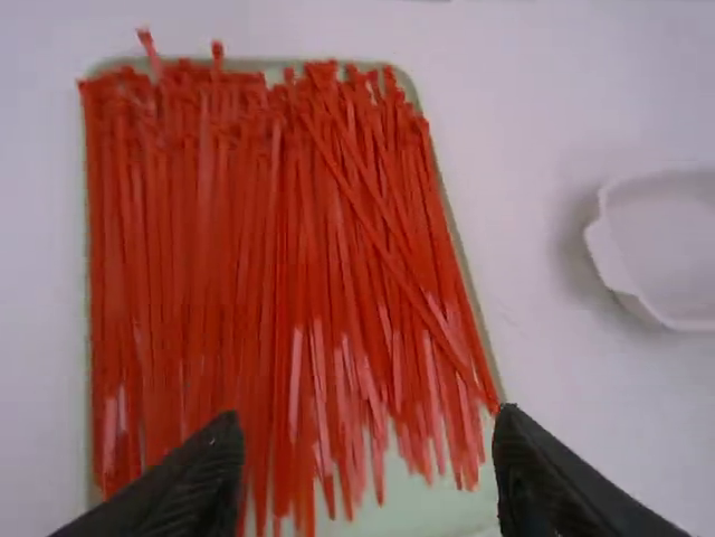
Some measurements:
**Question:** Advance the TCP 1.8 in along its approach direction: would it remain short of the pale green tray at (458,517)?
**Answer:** yes

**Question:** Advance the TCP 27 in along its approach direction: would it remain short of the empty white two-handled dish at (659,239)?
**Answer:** no

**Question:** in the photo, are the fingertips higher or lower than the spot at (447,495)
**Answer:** higher

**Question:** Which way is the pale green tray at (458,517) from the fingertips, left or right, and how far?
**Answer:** right by 5.8 cm

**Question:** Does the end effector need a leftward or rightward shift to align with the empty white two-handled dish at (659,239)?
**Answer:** right

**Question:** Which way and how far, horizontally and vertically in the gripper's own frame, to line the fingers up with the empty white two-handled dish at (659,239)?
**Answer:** right by 27.2 cm; down by 7.7 cm

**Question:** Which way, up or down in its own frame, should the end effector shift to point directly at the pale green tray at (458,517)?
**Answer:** down

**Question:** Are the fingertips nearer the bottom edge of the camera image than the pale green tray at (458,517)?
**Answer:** no

